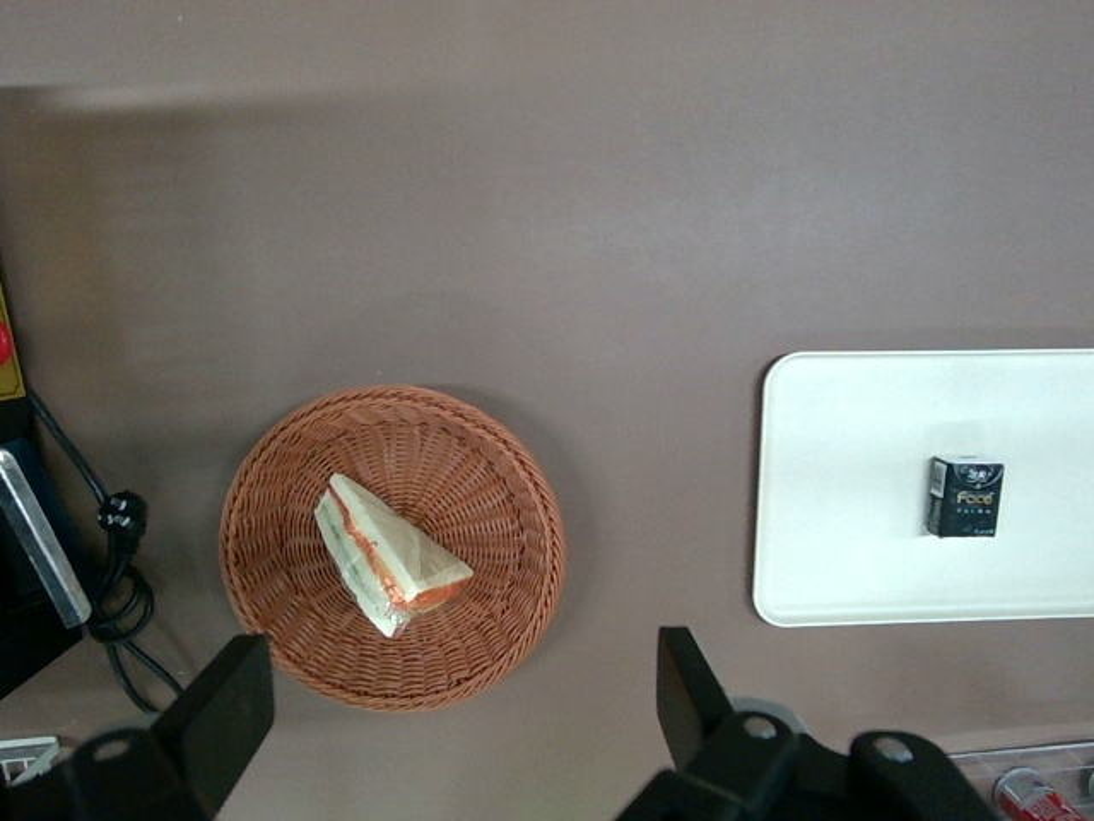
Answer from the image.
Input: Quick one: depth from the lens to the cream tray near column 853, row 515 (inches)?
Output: 24.8 in or so.
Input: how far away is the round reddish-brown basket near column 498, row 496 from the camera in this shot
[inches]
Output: It's roughly 23.6 in from the lens.
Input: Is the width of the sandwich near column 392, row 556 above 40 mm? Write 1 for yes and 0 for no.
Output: 1
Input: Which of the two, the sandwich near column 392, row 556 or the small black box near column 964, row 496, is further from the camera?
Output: That would be the small black box.
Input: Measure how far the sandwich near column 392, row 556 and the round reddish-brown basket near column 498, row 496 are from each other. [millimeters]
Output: approx 120 mm
